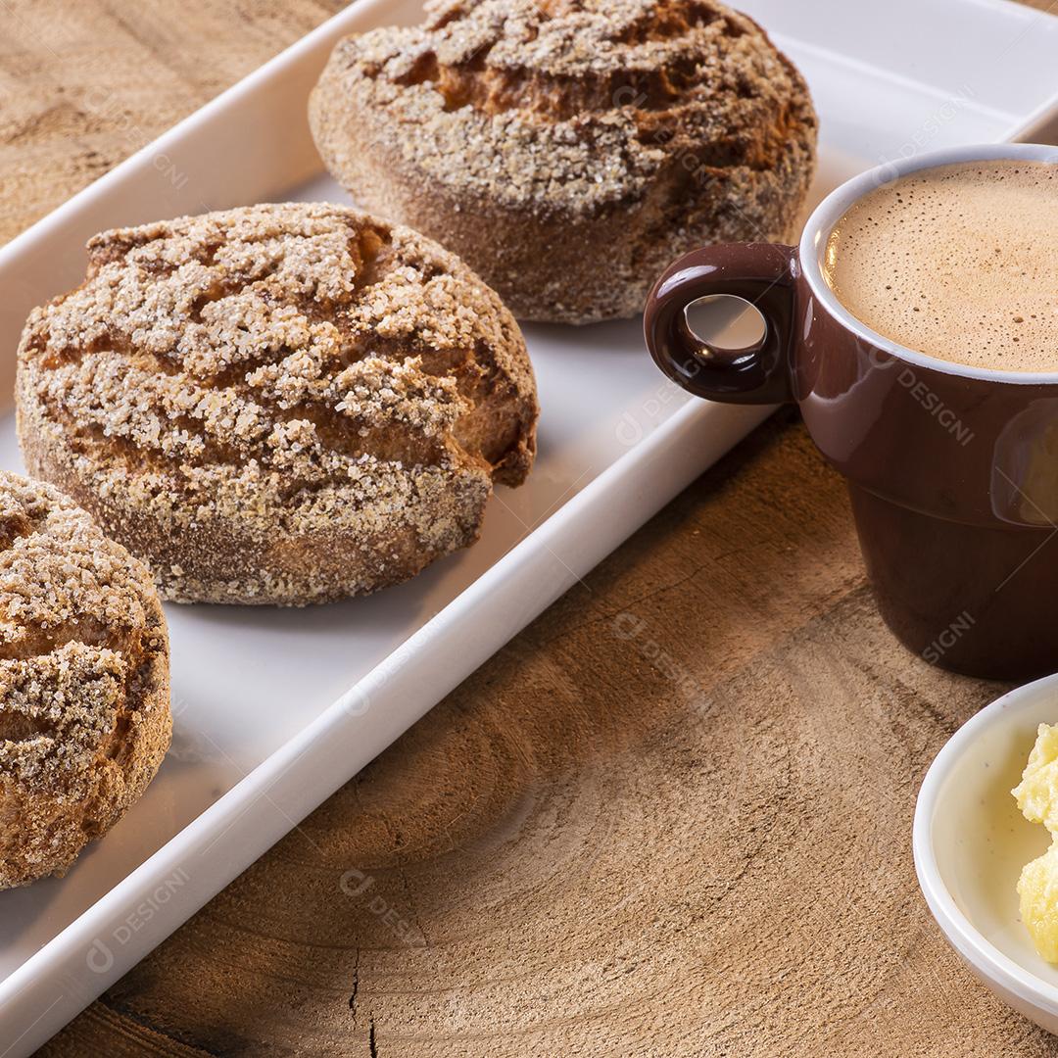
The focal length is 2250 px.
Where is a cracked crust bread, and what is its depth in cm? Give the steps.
Location: (279, 402)
Edge pixels: (17, 385), (533, 414)
Size in the image = sqrt((533 - 17)^2 + (414 - 385)^2) = 517 px
Actual size: about 9.5 cm
Depth = focal length * actual size / size in the image = 2250 * 9.5 / 517 = 41.3 cm
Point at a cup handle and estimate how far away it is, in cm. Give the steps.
Location: (726, 365)
Edge pixels: (717, 399), (737, 245)
Size in the image = sqrt((737 - 717)^2 + (399 - 245)^2) = 155 px
Actual size: about 2.7 cm
Depth = focal length * actual size / size in the image = 2250 * 2.7 / 155 = 39.2 cm
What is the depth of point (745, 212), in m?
0.461
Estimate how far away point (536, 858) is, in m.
0.379
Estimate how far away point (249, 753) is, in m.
0.392
